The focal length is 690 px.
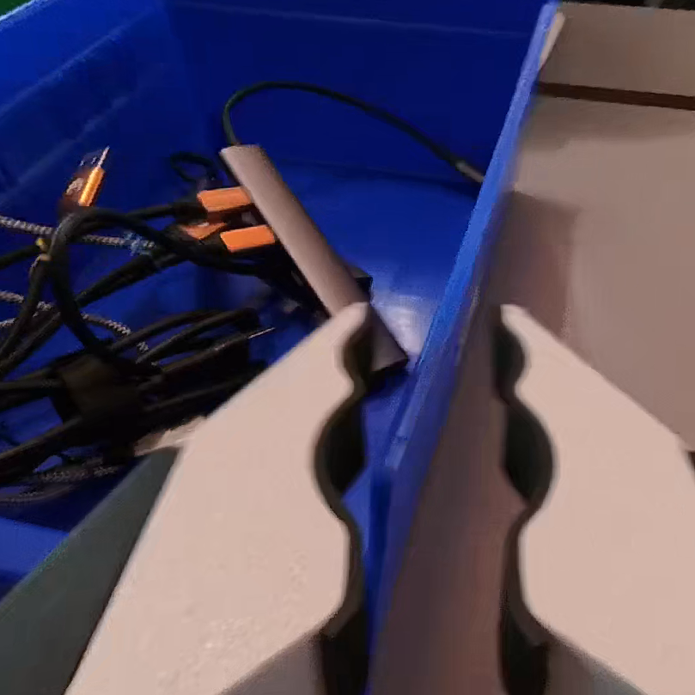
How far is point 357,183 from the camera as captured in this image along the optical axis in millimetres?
376

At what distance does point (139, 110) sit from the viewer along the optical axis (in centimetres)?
35.6

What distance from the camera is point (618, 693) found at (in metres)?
0.06

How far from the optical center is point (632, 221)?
13.57 inches

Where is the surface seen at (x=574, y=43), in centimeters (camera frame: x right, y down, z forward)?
(17.2, -22.4, 50.4)

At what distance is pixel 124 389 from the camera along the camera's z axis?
24.1 cm

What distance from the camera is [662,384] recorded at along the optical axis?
26.5 cm

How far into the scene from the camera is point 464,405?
26.7 cm

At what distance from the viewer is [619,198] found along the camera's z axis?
1.183 ft

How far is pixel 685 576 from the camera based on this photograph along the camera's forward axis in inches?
2.76
